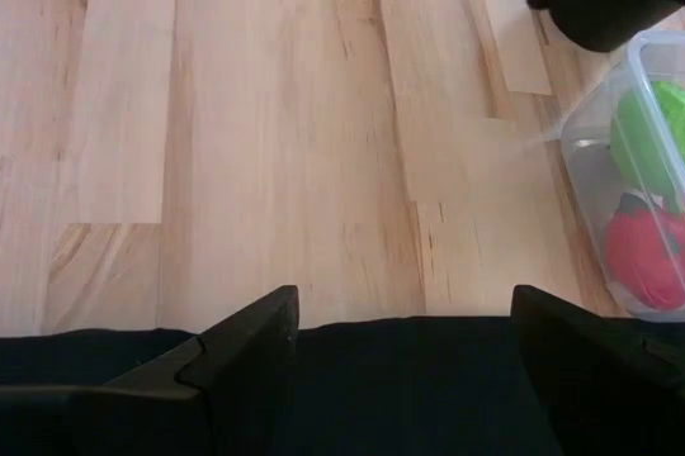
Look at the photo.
Q1. To set a cup down right next to the red fruit at (x=639, y=261), which side of the image should it go on, right or left?
A) left
B) right
A1. B

Q2. To retreat from the red fruit at (x=639, y=261), should a gripper at the image's centre head left or right in the picture?
A) right
B) left
A2. B

